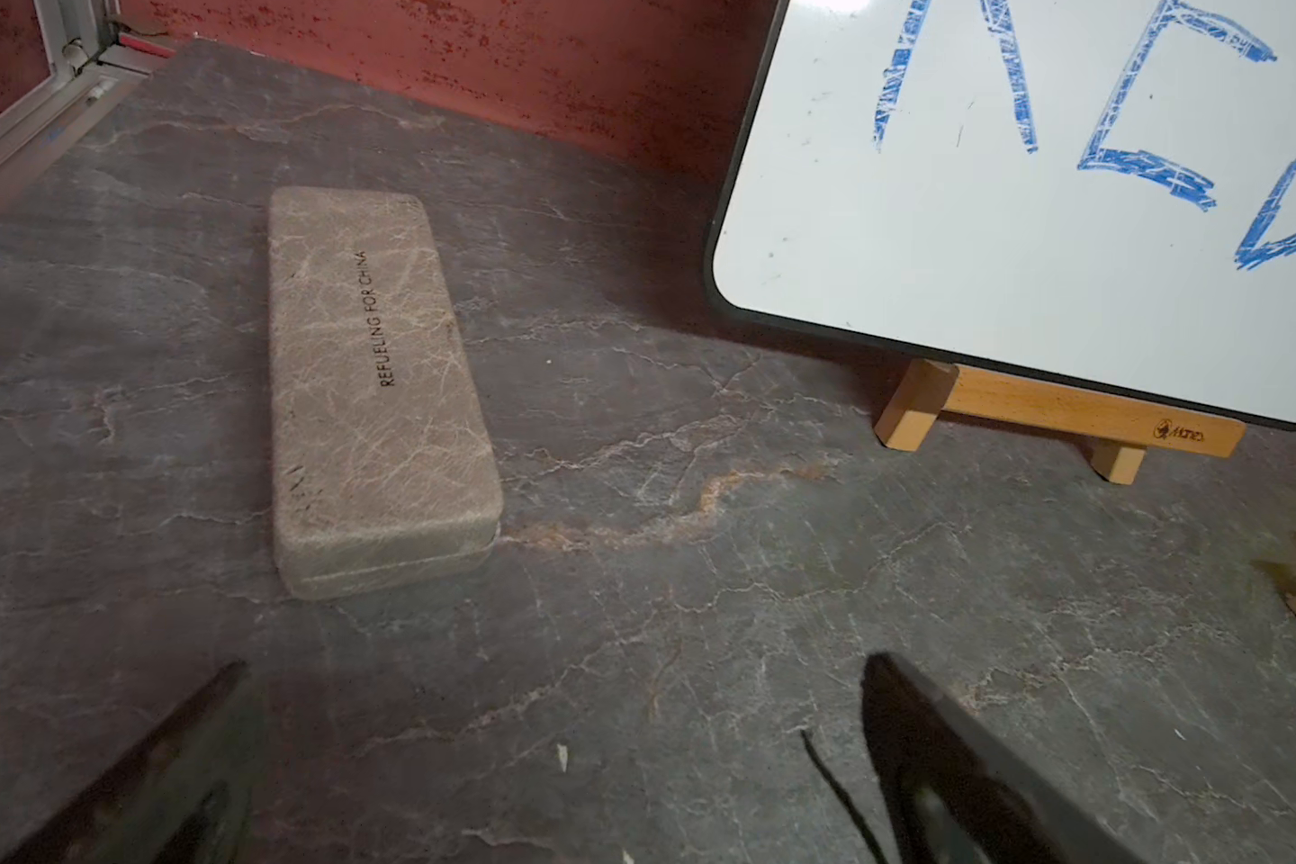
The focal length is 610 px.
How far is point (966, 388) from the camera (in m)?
0.270
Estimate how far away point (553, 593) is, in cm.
20.7
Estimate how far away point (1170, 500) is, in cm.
35.8
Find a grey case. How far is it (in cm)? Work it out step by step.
Location: (373, 387)
Endpoints: (272, 393), (476, 390)
Apparent size = √((476 - 272)² + (393 - 390)²) = 204 px
Actual size ≈ 6.4 cm
Depth = focal length · actual size / apparent size = 610 · 6.4 / 204 = 19.1 cm
